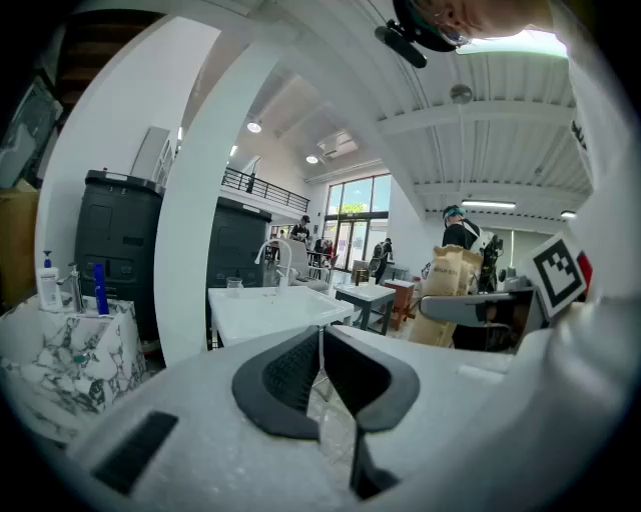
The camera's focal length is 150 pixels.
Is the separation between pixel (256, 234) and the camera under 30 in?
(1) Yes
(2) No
(2) No
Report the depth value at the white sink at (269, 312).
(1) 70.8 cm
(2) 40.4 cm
(1) 70.8 cm
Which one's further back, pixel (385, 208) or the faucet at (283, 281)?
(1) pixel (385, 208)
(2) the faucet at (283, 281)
(1) pixel (385, 208)
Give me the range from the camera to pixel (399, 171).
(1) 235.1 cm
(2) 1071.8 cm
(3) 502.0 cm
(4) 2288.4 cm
(1) 235.1 cm
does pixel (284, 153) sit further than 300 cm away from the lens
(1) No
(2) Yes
(2) Yes
